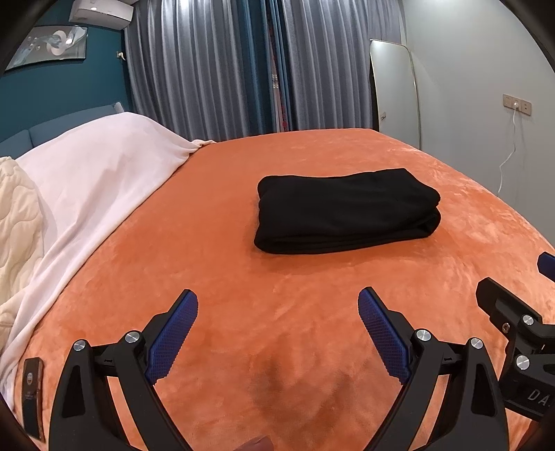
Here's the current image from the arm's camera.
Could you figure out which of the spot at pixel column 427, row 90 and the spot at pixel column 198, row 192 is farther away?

The spot at pixel column 427, row 90.

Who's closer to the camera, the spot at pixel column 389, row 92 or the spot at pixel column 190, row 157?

The spot at pixel column 190, row 157.

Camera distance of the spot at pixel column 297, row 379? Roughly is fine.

~16cm.

